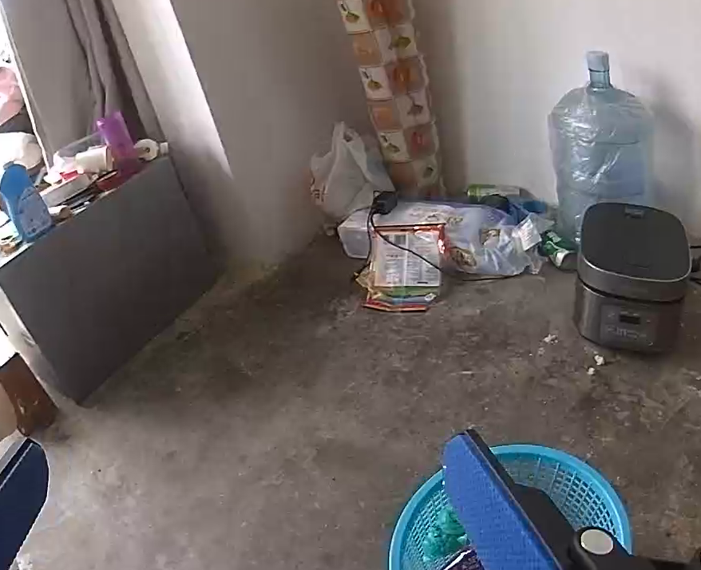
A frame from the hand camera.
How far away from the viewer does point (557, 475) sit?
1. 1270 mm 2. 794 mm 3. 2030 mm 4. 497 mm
4. 497 mm

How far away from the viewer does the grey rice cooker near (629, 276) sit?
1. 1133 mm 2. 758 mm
2. 758 mm

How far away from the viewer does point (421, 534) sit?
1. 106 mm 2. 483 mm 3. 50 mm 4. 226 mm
2. 483 mm

